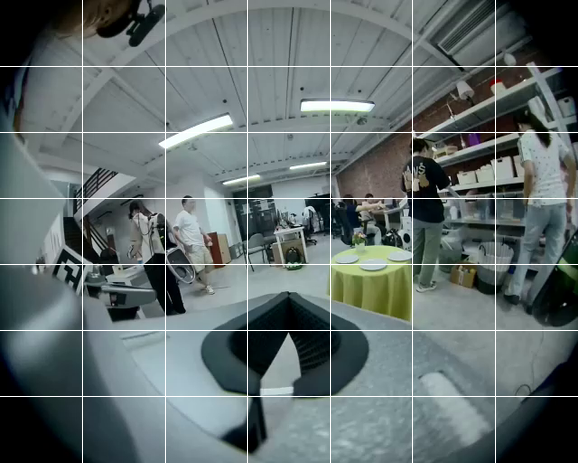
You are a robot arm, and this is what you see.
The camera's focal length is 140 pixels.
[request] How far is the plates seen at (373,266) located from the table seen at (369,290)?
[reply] ~0.13m
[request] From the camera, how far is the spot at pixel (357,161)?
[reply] ~4.09m
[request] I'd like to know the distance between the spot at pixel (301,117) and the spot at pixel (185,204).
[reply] ~2.59m
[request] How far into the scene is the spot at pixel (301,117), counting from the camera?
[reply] ~2.19m
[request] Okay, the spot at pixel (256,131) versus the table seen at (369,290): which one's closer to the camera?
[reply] the table seen at (369,290)
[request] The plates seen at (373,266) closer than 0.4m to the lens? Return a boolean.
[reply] false
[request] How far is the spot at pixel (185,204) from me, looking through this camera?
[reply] ~1.91m
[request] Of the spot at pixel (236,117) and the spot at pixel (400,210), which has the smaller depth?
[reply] the spot at pixel (236,117)
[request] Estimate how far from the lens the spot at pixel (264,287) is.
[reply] ~2.01m
